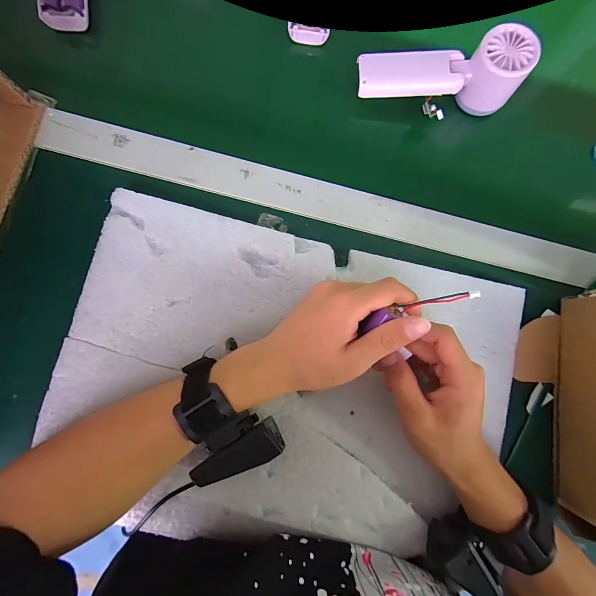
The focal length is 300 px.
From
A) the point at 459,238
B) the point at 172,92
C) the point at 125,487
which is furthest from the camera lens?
the point at 172,92

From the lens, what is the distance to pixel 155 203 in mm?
270

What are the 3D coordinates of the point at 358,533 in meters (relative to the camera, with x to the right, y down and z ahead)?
(0.051, 0.198, 0.249)

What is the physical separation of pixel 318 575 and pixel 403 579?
0.06 metres

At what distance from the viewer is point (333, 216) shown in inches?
11.85

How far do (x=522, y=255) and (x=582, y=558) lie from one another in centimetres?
26.9

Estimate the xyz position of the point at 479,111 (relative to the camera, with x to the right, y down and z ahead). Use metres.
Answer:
(0.197, -0.203, 0.321)

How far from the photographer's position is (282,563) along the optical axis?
0.674ft

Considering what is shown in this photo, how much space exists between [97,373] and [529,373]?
42.3 centimetres

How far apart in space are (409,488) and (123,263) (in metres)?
0.33

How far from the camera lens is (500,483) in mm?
231

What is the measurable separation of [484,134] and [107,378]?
0.73 meters

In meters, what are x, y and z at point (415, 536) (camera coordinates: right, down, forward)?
(0.100, 0.203, 0.252)

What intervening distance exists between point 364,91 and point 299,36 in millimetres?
95

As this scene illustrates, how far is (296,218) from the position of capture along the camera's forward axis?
29.8 cm

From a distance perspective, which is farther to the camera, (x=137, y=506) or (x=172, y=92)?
(x=172, y=92)

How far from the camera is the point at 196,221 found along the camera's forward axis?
27.4 cm

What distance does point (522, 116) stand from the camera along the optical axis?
536 mm

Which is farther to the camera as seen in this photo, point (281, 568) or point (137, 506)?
point (137, 506)

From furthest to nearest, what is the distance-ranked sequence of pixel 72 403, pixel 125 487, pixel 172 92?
pixel 172 92 → pixel 72 403 → pixel 125 487

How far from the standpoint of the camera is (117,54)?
332 mm

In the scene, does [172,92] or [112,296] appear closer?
[112,296]

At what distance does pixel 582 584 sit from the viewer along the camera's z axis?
229mm
